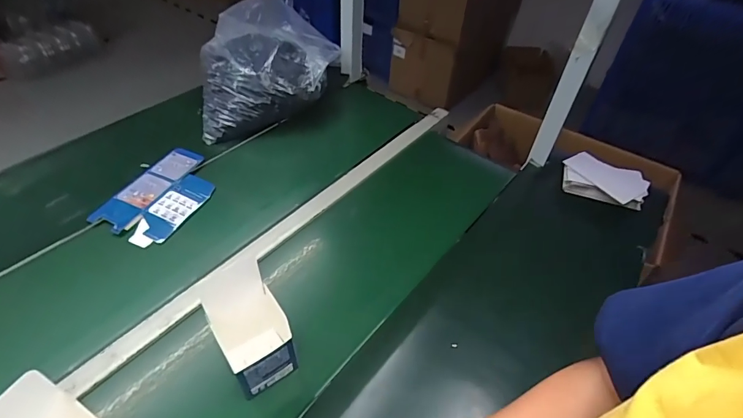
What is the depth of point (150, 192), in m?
0.820
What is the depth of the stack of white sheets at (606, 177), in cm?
92.2
